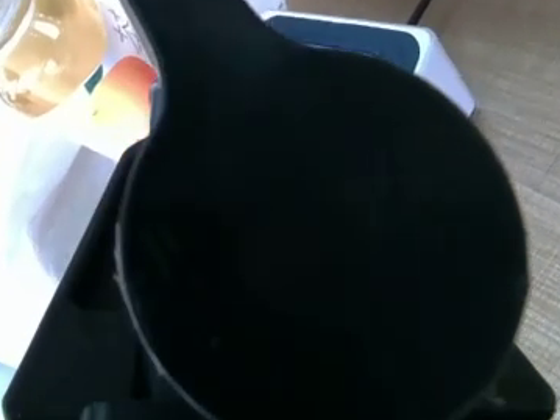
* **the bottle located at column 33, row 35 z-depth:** 204 millimetres
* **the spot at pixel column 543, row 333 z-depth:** 235 millimetres
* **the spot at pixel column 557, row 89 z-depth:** 264 millimetres
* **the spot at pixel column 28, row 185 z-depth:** 383 millimetres
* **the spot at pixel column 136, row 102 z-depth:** 242 millimetres
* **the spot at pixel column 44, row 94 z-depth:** 221 millimetres
